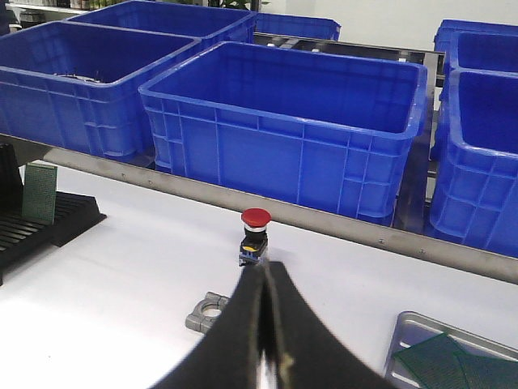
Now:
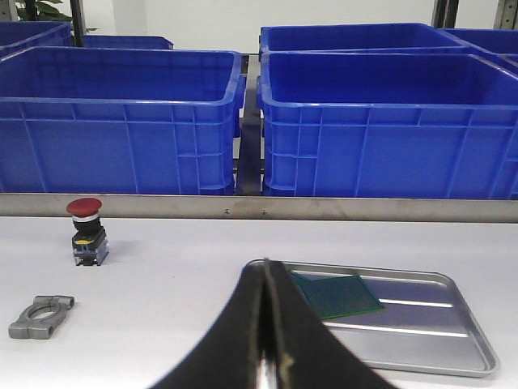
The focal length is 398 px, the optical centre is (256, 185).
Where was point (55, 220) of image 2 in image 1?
[224, 211]
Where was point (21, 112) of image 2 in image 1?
[215, 115]
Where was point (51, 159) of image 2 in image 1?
[230, 158]
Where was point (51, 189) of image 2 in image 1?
[224, 182]
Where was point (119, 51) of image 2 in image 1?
[300, 53]
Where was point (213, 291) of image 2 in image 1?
[361, 332]
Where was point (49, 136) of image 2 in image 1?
[233, 139]
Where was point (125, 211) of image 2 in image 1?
[282, 216]
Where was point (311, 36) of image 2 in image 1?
[510, 47]
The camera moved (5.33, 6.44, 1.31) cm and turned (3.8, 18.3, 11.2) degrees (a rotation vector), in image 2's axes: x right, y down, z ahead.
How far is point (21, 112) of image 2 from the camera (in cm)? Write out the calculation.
Same point in image 1: (215, 115)
Lens distortion: small
Corrected for the turn = (215, 115) rotated by (-3.8, -18.3, -11.2) degrees = (67, 160)
Parallax in y = 160 - 112 = 48 px
Pixels from centre = 160 - 185 = -25 px
Depth = (focal length · move down - pixels from centre · move ahead) / parallax = (398 · 6.44 - (-25) · 1.31) / 48 = (2563.12 - (-32.75)) / 48 = 2595.87 / 48 = 54.1 cm
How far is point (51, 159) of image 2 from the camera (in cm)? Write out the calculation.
Same point in image 1: (230, 158)
Lens distortion: small
Corrected for the turn = (230, 158) rotated by (-3.8, -18.3, -11.2) degrees = (93, 203)
Parallax in y = 203 - 159 = 44 px
Pixels from centre = 203 - 185 = 18 px
Depth = (focal length · move down - pixels from centre · move ahead) / parallax = (398 · 6.44 - 18 · 1.31) / 44 = (2563.12 - 23.58) / 44 = 2539.54 / 44 = 57.7 cm
